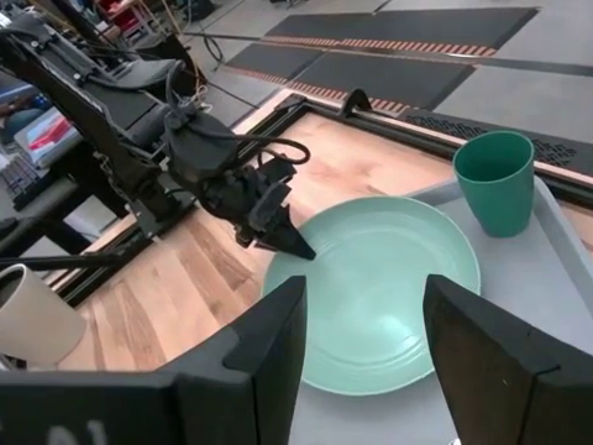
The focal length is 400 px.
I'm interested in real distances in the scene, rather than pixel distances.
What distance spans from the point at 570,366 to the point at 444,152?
0.565 metres

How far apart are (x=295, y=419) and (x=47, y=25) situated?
552mm

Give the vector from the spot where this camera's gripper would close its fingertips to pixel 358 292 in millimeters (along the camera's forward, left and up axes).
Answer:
(377, -58, -66)

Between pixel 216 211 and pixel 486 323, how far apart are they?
0.451 m

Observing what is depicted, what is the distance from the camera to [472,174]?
1.476 feet

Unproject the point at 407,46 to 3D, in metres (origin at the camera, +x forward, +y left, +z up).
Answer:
(2.685, -0.761, 1.206)

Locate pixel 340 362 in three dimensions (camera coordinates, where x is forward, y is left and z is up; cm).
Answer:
(42.9, -4.8, -15.2)

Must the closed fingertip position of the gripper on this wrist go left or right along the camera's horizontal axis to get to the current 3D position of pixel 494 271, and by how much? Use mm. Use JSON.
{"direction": "right", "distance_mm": 200}

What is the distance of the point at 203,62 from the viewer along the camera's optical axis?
4702 millimetres

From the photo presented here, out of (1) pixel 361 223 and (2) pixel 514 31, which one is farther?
(2) pixel 514 31

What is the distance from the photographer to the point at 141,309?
702 mm

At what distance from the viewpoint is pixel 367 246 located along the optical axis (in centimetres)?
51.2

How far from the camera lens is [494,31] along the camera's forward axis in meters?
2.284

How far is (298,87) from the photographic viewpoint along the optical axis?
3088 millimetres

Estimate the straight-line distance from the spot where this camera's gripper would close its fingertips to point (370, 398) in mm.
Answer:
339

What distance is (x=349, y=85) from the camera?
2706 mm

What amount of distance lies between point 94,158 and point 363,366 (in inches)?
43.31

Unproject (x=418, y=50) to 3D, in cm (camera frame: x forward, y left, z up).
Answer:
(258.7, -80.8, 114.0)

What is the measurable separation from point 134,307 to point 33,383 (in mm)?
742

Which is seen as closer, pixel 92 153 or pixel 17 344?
pixel 17 344

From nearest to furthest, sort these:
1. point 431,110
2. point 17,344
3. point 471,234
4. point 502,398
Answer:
1. point 502,398
2. point 471,234
3. point 17,344
4. point 431,110

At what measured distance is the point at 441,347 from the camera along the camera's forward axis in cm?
9.1

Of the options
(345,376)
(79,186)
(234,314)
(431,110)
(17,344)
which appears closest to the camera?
(345,376)

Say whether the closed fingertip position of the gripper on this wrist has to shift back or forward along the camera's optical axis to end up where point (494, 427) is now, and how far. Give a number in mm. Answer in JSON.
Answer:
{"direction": "back", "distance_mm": 40}

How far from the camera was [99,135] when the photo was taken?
2.183ft

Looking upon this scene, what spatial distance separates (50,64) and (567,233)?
0.616 meters

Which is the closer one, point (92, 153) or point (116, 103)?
point (116, 103)
